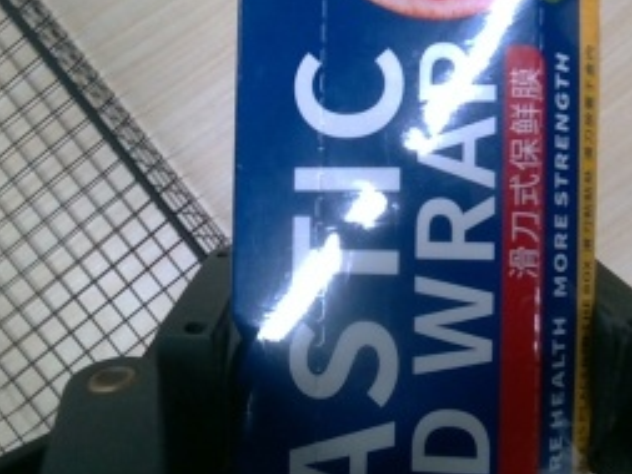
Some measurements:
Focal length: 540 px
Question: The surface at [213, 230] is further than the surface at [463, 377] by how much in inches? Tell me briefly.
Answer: 8.0 inches farther.

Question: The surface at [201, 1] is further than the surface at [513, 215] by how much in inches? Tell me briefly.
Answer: 8.0 inches farther.

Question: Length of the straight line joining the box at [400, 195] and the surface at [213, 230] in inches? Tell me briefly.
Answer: My estimate is 8.3 inches.

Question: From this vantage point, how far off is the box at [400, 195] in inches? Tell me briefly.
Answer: That's 2.9 inches.

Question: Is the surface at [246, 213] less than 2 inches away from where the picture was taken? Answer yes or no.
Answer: no

